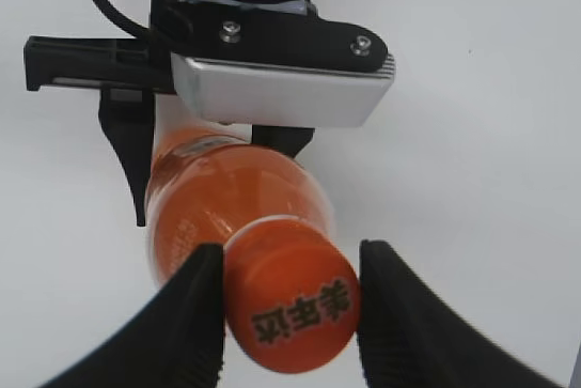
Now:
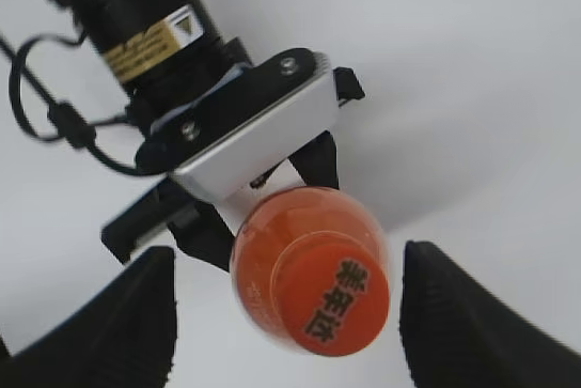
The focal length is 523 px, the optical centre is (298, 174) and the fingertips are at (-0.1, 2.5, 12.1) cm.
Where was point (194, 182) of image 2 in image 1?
[197, 83]
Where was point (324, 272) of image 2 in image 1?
[311, 277]
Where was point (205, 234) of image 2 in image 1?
[137, 127]
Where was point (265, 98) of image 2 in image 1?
[321, 59]
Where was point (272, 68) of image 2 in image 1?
[341, 35]
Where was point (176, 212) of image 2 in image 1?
[122, 82]
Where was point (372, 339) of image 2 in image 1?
[315, 367]
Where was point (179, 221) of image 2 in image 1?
[117, 94]
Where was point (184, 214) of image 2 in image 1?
[127, 89]
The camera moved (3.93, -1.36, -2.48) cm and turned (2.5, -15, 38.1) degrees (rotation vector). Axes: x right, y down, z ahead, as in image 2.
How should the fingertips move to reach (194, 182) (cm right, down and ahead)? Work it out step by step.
In image 1: (197, 83)
Lens distortion: small
With the camera's turn undone = (197, 83) rotated by (-2.5, 15, -38.1) degrees = (299, 143)
Parallax in x = 299 - 194 = 105 px
Pixels from centre = 299 - 298 = 1 px
Depth = (focal length * move right - pixels from centre * move ahead) / parallax = (523 * 3.93 - 1 * (-2.48)) / 105 = (2055.39 - (-2.48)) / 105 = 2057.87 / 105 = 19.6 cm
Right of the camera = (x - centre x) * depth / focal length = (194 - 298) * 19.6 / 523 = -3.9 cm
Down from the camera = (y - centre y) * depth / focal length = (182 - 174) * 19.6 / 523 = 0.3 cm
From the fingertips = (right, down, depth) - fingertips = (-3.9, 0.3, 19.6) - (-0.1, 2.5, 12.1) = (-3.8, -2.2, 7.5) cm
Between the fingers? no
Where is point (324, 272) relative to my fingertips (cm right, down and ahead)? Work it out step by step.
In image 1: (311, 277)
Lens distortion: small
With the camera's turn undone = (311, 277) rotated by (-2.5, 15, -38.1) degrees = (517, 228)
Parallax in x = 517 - 324 = 193 px
Pixels from centre = 517 - 298 = 219 px
Depth = (focal length * move right - pixels from centre * move ahead) / parallax = (523 * 3.93 - 219 * (-2.48)) / 193 = (2055.39 - (-543.12)) / 193 = 2598.51 / 193 = 13.5 cm
Right of the camera = (x - centre x) * depth / focal length = (324 - 298) * 13.5 / 523 = 0.7 cm
Down from the camera = (y - centre y) * depth / focal length = (272 - 174) * 13.5 / 523 = 2.5 cm
From the fingertips = (right, down, depth) - fingertips = (0.7, 2.5, 13.5) - (-0.1, 2.5, 12.1) = (0.8, 0.0, 1.4) cm
Between the fingers? maybe
